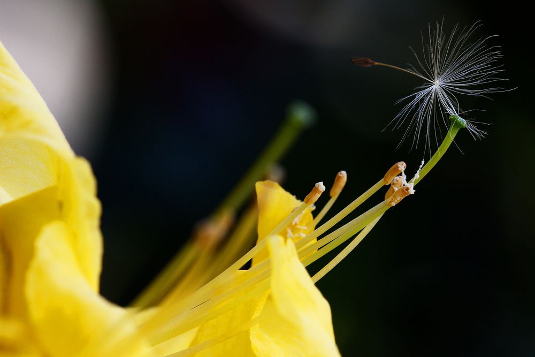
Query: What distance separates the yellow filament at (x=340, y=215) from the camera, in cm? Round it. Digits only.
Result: 10
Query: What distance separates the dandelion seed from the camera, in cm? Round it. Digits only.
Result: 11
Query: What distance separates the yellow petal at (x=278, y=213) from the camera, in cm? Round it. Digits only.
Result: 11
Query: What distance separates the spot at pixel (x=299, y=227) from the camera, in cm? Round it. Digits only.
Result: 10
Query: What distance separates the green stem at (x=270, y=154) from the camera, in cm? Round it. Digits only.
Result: 10
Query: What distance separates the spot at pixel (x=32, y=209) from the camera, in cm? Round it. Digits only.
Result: 10
